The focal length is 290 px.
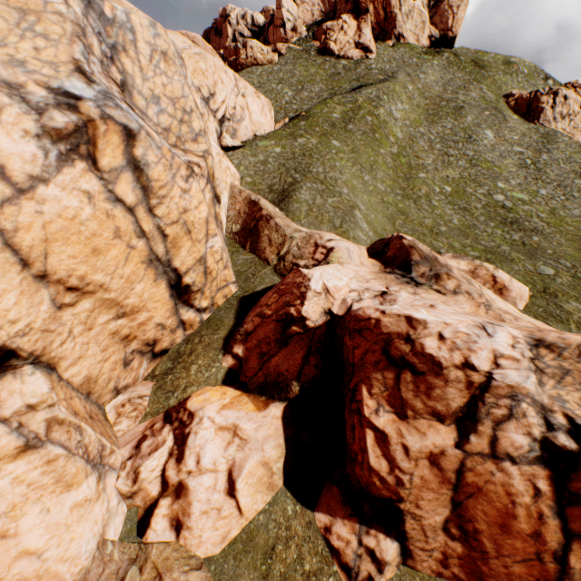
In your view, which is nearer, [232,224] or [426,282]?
[426,282]

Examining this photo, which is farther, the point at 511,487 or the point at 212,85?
the point at 212,85

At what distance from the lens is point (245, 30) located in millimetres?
73625

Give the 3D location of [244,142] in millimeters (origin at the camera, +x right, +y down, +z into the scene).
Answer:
(-5085, -16462, 32219)

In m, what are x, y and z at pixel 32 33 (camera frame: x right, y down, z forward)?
(-7.79, -7.76, 8.76)

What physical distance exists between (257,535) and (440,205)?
3368 centimetres

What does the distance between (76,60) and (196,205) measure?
6.44 metres

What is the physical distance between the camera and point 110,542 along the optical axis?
967 cm

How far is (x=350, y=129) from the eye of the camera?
37.0m

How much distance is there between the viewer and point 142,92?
12.3 m

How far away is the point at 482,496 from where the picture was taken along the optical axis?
945cm

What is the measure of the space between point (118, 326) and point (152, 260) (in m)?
3.15

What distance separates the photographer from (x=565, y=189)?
1404 inches

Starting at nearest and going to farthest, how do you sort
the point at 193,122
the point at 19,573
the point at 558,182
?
the point at 19,573 → the point at 193,122 → the point at 558,182

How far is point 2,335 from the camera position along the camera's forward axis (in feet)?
27.1

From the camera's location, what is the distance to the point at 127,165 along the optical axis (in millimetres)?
10555

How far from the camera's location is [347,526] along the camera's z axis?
34.8 ft

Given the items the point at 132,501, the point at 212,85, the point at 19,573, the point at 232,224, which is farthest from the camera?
the point at 212,85

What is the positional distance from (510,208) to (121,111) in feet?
124

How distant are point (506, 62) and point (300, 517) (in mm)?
92747

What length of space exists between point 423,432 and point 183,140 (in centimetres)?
1649

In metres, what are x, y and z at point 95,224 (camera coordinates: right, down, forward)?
(-6.72, -2.27, 10.03)

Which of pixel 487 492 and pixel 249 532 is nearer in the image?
pixel 487 492
